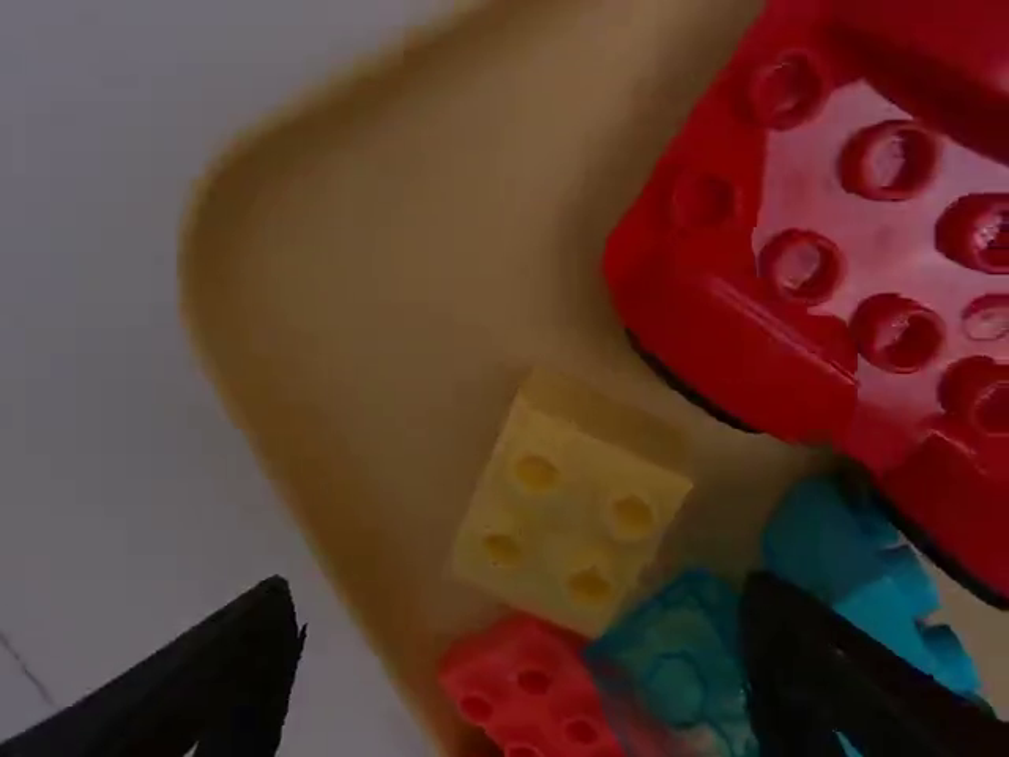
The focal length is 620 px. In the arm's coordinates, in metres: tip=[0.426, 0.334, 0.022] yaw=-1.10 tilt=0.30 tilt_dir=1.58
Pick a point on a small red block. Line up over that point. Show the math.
Small red block: pixel (527, 686)
Spot straight below the gripper: (548, 540)
Error right in the picture ~ -0.006 m
Error up in the picture ~ -0.042 m
Picture right, in the arm's axes = (cos(yaw), sin(yaw)) = (cos(-1.10), sin(-1.10)) = (0.454, -0.891)
Picture up, in the arm's axes = (-sin(yaw), cos(yaw)) = (0.891, 0.454)
Move = error right * picture right + error up * picture up = -0.006 * (0.454, -0.891) + (-0.042) * (0.891, 0.454) = (-0.040, -0.014) m
New position = tip + move = (0.426, 0.334) + (-0.040, -0.014) = (0.386, 0.320) m
Length of the move = sqrt((-0.040)**2 + (-0.014)**2) = 0.042 m
Lined up to begin with (within 0.02 m)? 0.042 >= 0.02, so no
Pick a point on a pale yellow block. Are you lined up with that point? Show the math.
Pale yellow block: pixel (558, 505)
Spot straight below the gripper: (548, 540)
Error right in the picture ~ 0.002 m
Error up in the picture ~ 0.008 m
Picture right, in the arm's axes = (cos(yaw), sin(yaw)) = (cos(-1.10), sin(-1.10)) = (0.454, -0.891)
Picture up, in the arm's axes = (-sin(yaw), cos(yaw)) = (0.891, 0.454)
Move = error right * picture right + error up * picture up = 0.002 * (0.454, -0.891) + 0.008 * (0.891, 0.454) = (0.008, 0.002) m
New position = tip + move = (0.426, 0.334) + (0.008, 0.002) = (0.434, 0.336) m
Length of the move = sqrt(0.008**2 + 0.002**2) = 0.008 m
Lined up (within 0.02 m)? 0.008 < 0.02, so yes
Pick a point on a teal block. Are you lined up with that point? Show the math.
Teal block: pixel (677, 661)
Spot straight below the gripper: (548, 540)
Error right in the picture ~ 0.025 m
Error up in the picture ~ -0.028 m
Picture right, in the arm's axes = (cos(yaw), sin(yaw)) = (cos(-1.10), sin(-1.10)) = (0.454, -0.891)
Picture up, in the arm's axes = (-sin(yaw), cos(yaw)) = (0.891, 0.454)
Move = error right * picture right + error up * picture up = 0.025 * (0.454, -0.891) + (-0.028) * (0.891, 0.454) = (-0.014, -0.035) m
New position = tip + move = (0.426, 0.334) + (-0.014, -0.035) = (0.412, 0.299) m
Length of the move = sqrt((-0.014)**2 + (-0.035)**2) = 0.038 m
Lined up (within 0.02 m)? 0.038 >= 0.02, so no
